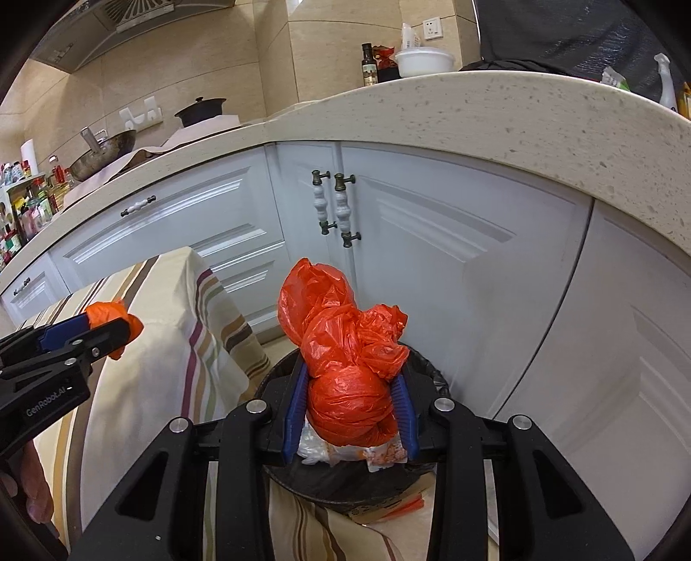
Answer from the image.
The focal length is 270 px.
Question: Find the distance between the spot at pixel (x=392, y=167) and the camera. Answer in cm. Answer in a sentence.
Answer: From where the picture was taken, the spot at pixel (x=392, y=167) is about 27.0 cm away.

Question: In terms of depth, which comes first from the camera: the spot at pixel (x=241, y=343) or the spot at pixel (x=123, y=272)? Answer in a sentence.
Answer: Between the spot at pixel (x=241, y=343) and the spot at pixel (x=123, y=272), the one closer to the camera is the spot at pixel (x=123, y=272).

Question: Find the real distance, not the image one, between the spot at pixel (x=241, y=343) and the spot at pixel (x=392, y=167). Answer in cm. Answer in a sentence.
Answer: The Euclidean distance from the spot at pixel (x=241, y=343) to the spot at pixel (x=392, y=167) measures 47.7 cm.

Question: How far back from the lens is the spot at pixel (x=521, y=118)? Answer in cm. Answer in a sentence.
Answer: The spot at pixel (x=521, y=118) lies at roughly 9.8 cm from the camera.

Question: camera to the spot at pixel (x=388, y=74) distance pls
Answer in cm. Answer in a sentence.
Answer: The image puts the spot at pixel (x=388, y=74) at a depth of 61.4 cm.

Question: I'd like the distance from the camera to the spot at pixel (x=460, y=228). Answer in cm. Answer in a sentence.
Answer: In camera coordinates, the spot at pixel (x=460, y=228) has a depth of 22.3 cm.

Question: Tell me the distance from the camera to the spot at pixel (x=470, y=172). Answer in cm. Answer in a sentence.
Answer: The camera sees the spot at pixel (x=470, y=172) at a depth of 18.2 cm.

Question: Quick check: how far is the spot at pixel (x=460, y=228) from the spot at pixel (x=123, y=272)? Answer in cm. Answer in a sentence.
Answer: The estimated distance from the spot at pixel (x=123, y=272) to the spot at pixel (x=460, y=228) is 55.3 cm.

